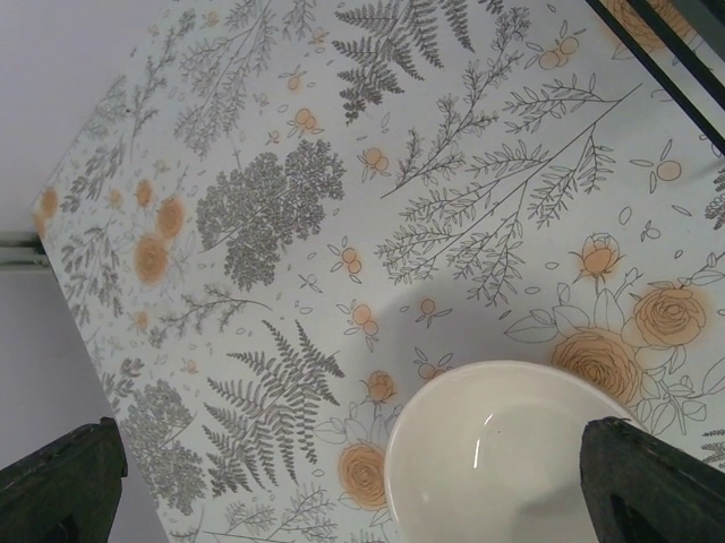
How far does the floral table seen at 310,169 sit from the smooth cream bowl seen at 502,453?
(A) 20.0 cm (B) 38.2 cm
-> A
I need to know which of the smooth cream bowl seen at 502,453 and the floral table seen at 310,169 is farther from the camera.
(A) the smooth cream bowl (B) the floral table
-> B
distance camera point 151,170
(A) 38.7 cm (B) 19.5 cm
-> A
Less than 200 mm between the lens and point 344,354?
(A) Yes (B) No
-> B
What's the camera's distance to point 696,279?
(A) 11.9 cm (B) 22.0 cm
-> B
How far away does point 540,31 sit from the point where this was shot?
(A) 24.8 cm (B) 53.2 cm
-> A
